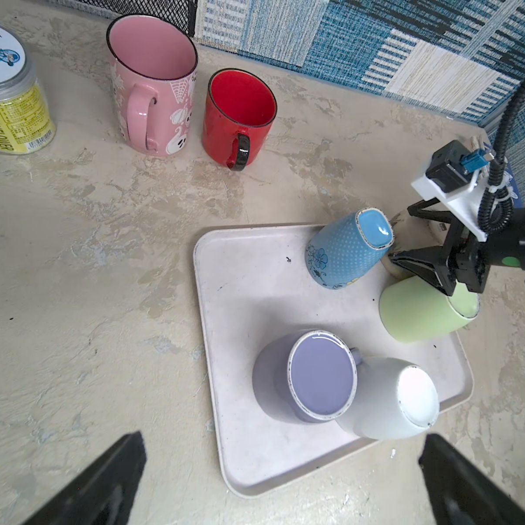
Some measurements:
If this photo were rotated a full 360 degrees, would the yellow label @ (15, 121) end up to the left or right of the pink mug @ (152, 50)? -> left
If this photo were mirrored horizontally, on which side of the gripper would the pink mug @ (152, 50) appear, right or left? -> right
